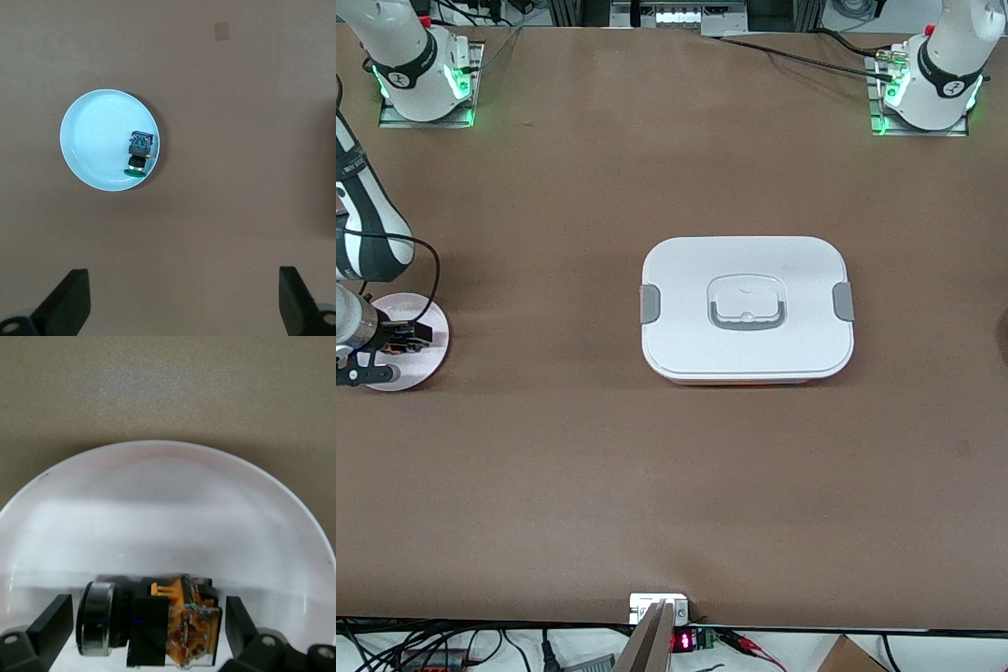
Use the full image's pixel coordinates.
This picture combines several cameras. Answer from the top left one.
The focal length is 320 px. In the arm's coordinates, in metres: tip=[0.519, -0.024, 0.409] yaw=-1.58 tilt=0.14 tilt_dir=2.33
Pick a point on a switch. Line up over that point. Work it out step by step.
Switch: pixel (139, 152)
Spot straight below the gripper: (225, 143)
Error right in the picture ≈ -0.148 m
Error up in the picture ≈ -0.011 m
Picture right, in the arm's axes = (cos(yaw), sin(yaw)) = (cos(-1.58), sin(-1.58)) = (-0.009, -1.000)
Picture up, in the arm's axes = (-sin(yaw), cos(yaw)) = (1.000, -0.009)
Move = error right · picture right + error up · picture up = -0.148 · (-0.009, -1.000) + (-0.011) · (1.000, -0.009) = (-0.010, 0.148) m
Target = tip + move = (0.519, -0.024) + (-0.010, 0.148) = (0.509, 0.124) m
Distance to move = √((-0.010)² + 0.148²) = 0.148 m
Already lined up (within 0.02 m)? 0.148 ≥ 0.02, so no
